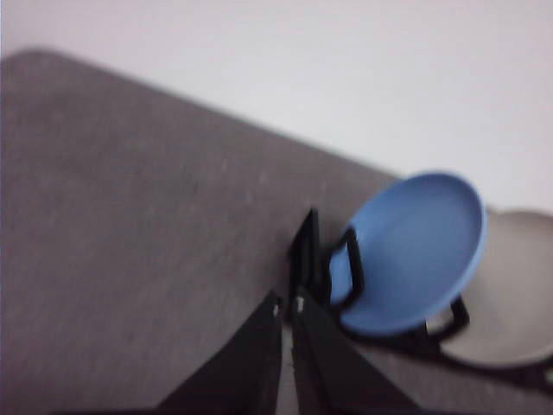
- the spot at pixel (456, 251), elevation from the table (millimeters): 146
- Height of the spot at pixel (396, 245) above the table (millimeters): 84
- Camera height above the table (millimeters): 327
